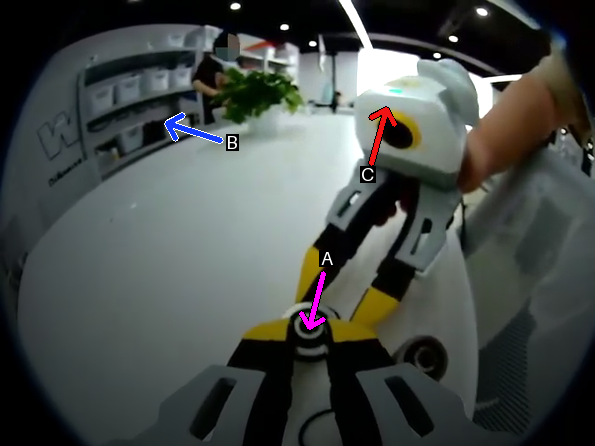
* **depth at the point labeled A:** 122 millimeters
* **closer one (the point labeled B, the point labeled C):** the point labeled C
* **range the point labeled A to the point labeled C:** 143 millimeters
